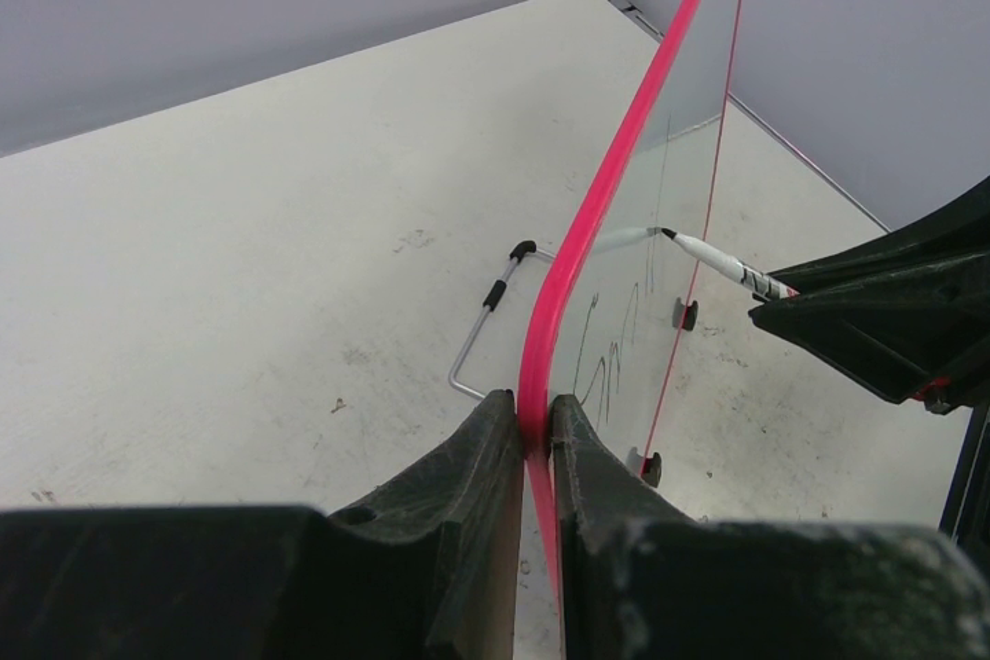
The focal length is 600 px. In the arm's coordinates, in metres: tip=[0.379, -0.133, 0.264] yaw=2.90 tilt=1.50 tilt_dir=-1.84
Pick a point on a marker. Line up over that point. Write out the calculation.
Marker: pixel (770, 289)
Where the gripper would land: (394, 597)
Error right in the image ≈ 0.128 m
Error up in the image ≈ 0.108 m
Image right, in the arm's axes = (cos(yaw), sin(yaw)) = (cos(2.90), sin(2.90)) = (-0.971, 0.239)
Image up, in the arm's axes = (-sin(yaw), cos(yaw)) = (-0.239, -0.971)
Move = error right × image right + error up × image up = 0.128 × (-0.971, 0.239) + 0.108 × (-0.239, -0.971) = (-0.150, -0.074) m
Goal = tip + move = (0.379, -0.133) + (-0.150, -0.074) = (0.229, -0.207) m
Distance to move = √((-0.150)² + (-0.074)²) = 0.167 m
Lined up to begin with (within 0.02 m)? 0.167 ≥ 0.02, so no
